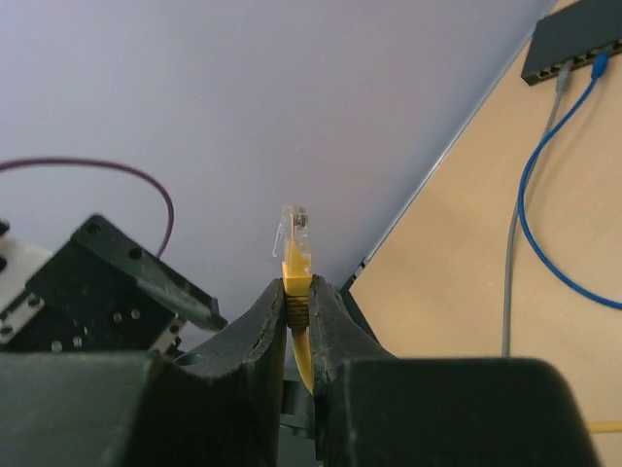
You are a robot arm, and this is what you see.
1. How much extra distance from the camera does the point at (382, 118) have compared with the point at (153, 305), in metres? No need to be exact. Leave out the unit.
0.41
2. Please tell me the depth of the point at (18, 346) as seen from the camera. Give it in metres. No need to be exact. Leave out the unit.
0.21
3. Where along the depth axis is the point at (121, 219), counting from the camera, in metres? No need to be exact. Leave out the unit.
0.63
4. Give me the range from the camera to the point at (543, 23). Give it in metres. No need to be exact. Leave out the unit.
0.56
